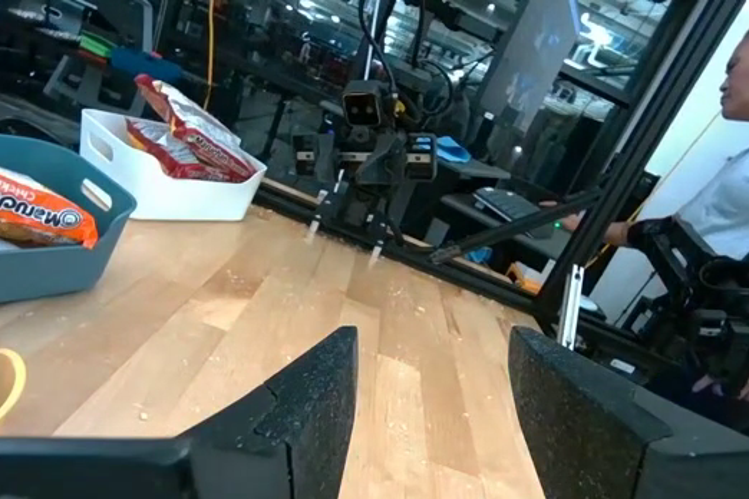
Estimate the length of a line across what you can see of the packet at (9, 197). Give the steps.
Physical span ≈ 4.4 cm
Edges: (0, 237), (16, 173)
Span in the image = √((16 - 0)² + (237 - 173)²) = 66 px
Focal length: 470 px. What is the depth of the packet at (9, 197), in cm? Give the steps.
Distance from the camera = focal length × physical span / span in the image = 470 × 4.4 / 66 = 31.3 cm
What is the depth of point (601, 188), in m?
0.73
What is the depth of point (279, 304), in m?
0.49
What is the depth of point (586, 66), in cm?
334.1
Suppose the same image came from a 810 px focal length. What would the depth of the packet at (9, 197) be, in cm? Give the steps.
Distance from the camera = focal length × physical span / span in the image = 810 × 4.4 / 66 = 54.0 cm
